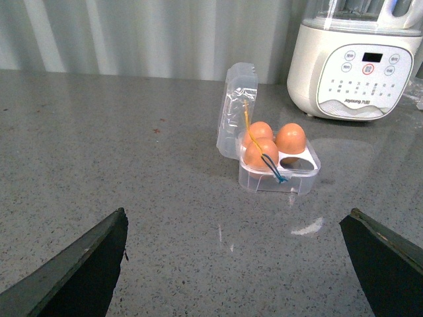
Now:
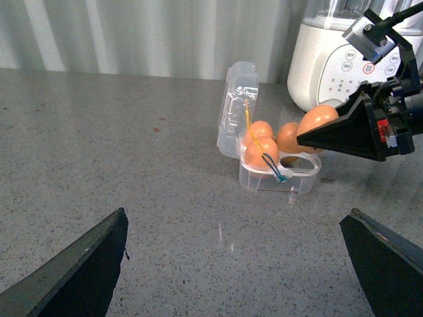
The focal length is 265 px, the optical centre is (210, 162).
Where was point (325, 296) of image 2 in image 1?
[324, 297]
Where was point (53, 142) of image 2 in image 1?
[54, 143]
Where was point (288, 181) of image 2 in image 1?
[288, 182]
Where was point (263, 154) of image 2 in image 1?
[262, 155]
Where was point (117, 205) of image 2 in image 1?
[117, 206]
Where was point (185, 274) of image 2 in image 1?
[184, 275]
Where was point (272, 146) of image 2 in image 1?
[272, 147]
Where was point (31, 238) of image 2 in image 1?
[31, 238]
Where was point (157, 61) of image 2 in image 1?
[157, 62]
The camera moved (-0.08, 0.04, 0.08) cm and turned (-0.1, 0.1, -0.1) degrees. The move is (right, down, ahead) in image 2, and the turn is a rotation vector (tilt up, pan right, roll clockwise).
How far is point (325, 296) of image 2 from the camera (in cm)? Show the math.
Match in image 1: (324, 297)
Lens distortion: small
Without the rotation = (324, 297) rotated by (0.1, -0.1, 0.1) degrees = (323, 297)
Shift in x = 323 − 325 = -2 px, too small to triangulate
Depth by eye ≈ 22.0 cm
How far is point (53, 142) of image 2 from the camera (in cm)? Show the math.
Match in image 1: (54, 143)
Lens distortion: small
Without the rotation = (54, 143) rotated by (0.1, -0.1, 0.1) degrees = (53, 142)
Shift in x = 53 − 53 = 0 px, too small to triangulate
Depth by eye ≈ 41.2 cm
